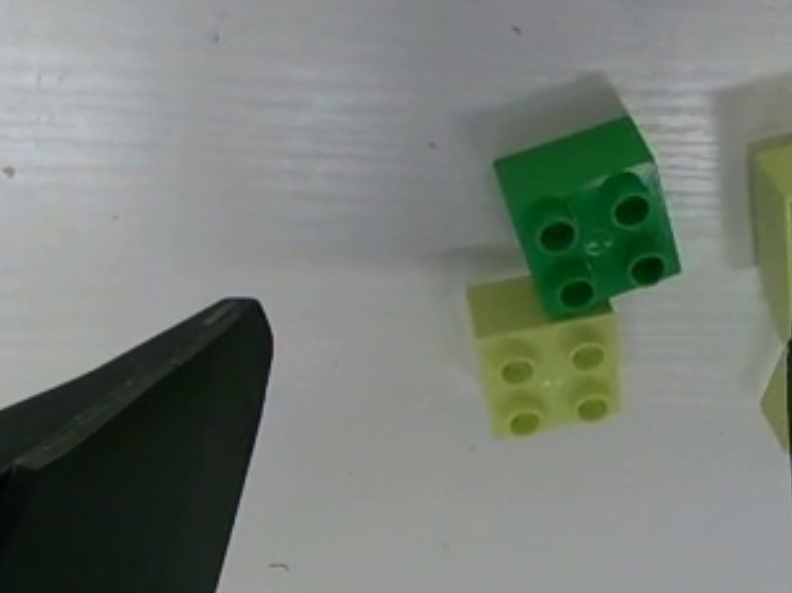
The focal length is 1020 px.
I need to know whether the green lego @ (581, 192) is too wide for fingers that open to 1.3 cm. Is it? Return a boolean.
true
Should the green lego @ (581, 192) be moved right or left so that it lands in the horizontal middle of the photo?
left
